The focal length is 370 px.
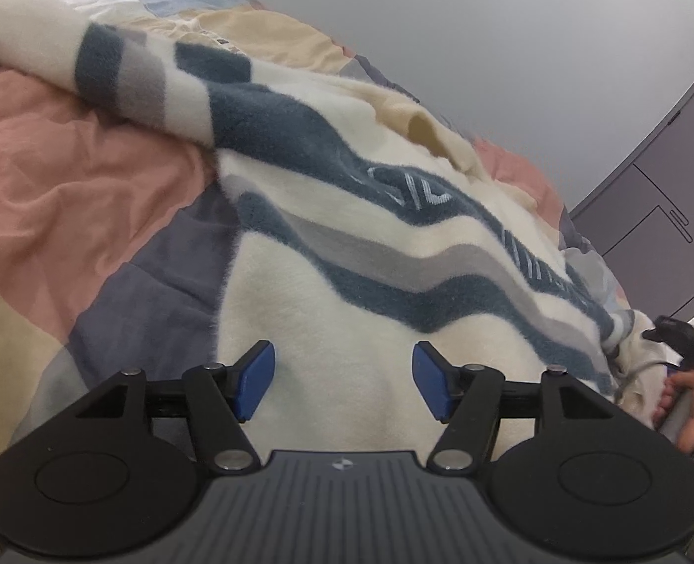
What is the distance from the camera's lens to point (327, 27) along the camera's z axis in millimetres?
1292

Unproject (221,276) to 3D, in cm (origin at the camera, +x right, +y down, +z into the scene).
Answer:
(-6.9, -0.3, 19.6)

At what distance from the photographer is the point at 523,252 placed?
0.32 meters

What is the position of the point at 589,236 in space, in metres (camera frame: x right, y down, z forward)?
(1.149, -0.200, 1.483)

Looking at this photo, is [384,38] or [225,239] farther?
[384,38]

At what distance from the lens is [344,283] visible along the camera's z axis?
0.753 ft

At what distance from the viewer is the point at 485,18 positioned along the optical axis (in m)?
1.16

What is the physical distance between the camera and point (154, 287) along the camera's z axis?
169 mm

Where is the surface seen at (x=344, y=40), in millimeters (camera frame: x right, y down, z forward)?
(-11, -1010, 1323)

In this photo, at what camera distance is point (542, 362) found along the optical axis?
239mm

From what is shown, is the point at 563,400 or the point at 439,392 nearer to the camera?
the point at 563,400

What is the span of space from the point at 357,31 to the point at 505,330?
1.51 meters

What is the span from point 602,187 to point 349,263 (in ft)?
6.08

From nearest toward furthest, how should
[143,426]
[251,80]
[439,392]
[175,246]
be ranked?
[143,426]
[439,392]
[175,246]
[251,80]

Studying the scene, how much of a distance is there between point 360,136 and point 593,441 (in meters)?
0.33

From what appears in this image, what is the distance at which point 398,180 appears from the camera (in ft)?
0.94

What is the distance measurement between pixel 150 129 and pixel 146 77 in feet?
0.13

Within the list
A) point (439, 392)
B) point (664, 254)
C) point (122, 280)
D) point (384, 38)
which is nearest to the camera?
point (439, 392)

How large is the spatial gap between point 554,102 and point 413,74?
2.141ft

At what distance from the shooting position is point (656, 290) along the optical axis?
1.02 metres

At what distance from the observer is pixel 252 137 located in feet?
0.76

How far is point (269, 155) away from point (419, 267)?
4.98 inches

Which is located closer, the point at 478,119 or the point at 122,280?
the point at 122,280
